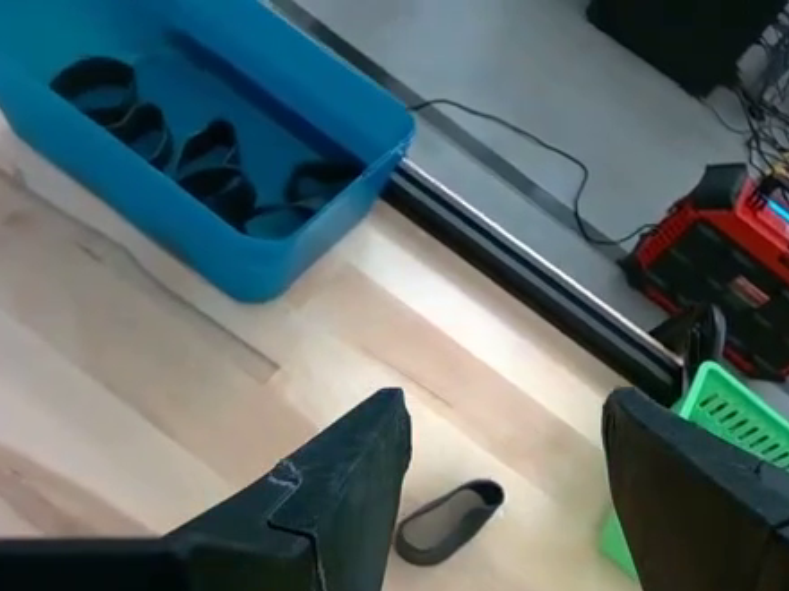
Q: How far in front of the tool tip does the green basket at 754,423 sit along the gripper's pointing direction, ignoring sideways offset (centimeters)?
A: about 17.9cm
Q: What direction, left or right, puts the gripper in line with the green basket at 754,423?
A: right
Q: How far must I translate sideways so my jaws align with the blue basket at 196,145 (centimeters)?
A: 15.2cm left
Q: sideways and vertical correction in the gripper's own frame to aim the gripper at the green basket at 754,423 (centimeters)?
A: 14.8cm right / 10.9cm down
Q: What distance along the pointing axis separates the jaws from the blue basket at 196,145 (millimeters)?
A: about 228mm
